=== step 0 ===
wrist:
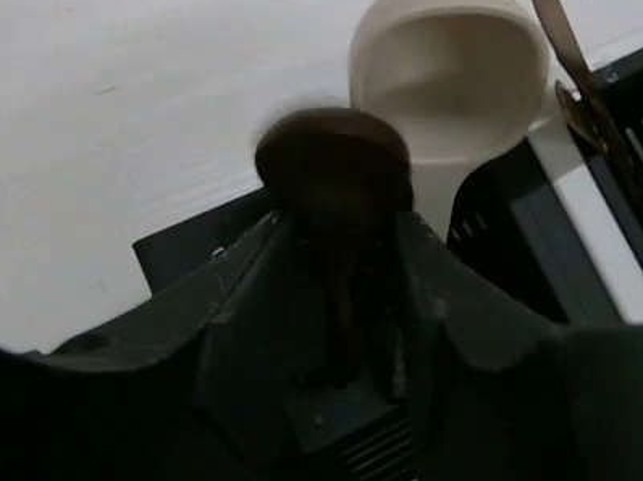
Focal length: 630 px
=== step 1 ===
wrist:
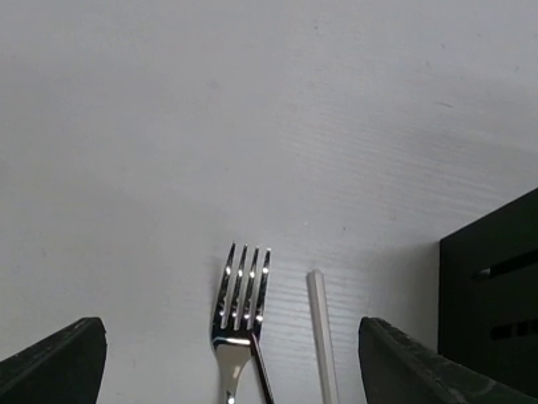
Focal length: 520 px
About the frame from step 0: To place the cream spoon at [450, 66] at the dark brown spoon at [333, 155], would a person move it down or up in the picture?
down
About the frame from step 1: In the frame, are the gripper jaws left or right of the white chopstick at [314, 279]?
left
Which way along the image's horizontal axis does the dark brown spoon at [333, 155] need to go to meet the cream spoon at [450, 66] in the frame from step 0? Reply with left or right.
right
